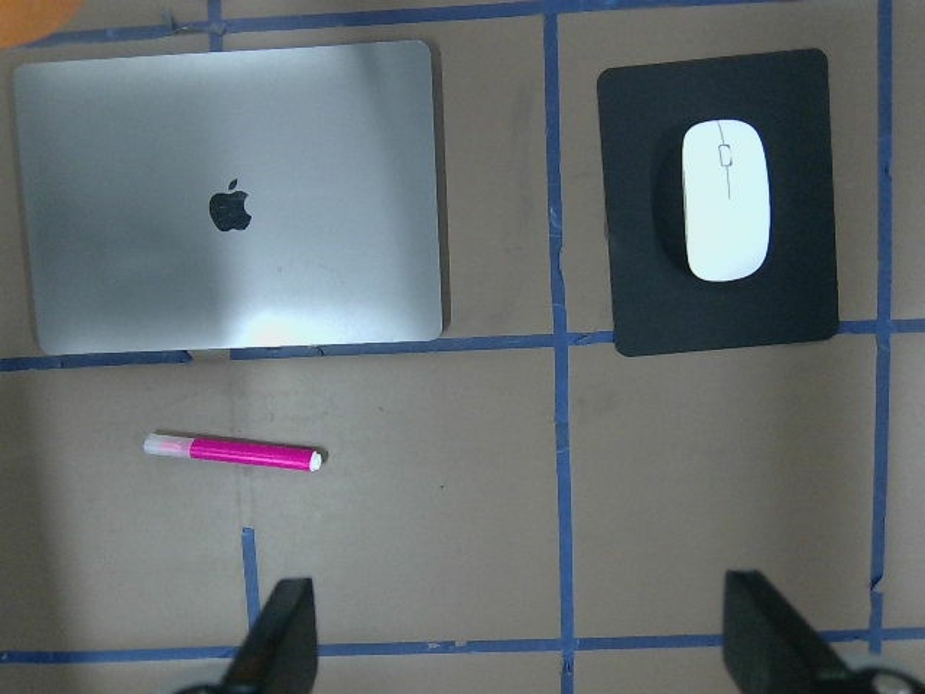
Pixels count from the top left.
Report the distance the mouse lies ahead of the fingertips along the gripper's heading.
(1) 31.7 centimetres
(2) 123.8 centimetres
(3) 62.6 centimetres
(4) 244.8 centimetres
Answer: (1) 31.7 centimetres
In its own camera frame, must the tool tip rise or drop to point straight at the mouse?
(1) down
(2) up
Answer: (2) up
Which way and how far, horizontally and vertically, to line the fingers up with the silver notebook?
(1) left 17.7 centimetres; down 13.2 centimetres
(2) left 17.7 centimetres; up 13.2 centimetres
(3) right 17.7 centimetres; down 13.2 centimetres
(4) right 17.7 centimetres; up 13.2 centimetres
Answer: (2) left 17.7 centimetres; up 13.2 centimetres
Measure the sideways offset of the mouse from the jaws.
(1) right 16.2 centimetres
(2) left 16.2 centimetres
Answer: (1) right 16.2 centimetres
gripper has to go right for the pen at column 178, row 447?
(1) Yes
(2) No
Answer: (2) No
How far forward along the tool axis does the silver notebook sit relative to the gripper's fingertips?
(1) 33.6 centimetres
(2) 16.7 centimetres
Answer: (1) 33.6 centimetres
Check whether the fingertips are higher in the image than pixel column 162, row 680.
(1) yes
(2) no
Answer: (1) yes
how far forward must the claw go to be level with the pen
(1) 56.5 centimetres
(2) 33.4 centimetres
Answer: (2) 33.4 centimetres
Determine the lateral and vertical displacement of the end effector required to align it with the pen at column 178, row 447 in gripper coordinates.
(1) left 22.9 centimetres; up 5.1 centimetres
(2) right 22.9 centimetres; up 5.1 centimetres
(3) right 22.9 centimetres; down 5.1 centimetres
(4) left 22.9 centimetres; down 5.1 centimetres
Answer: (4) left 22.9 centimetres; down 5.1 centimetres
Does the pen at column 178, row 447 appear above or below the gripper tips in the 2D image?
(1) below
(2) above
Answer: (2) above
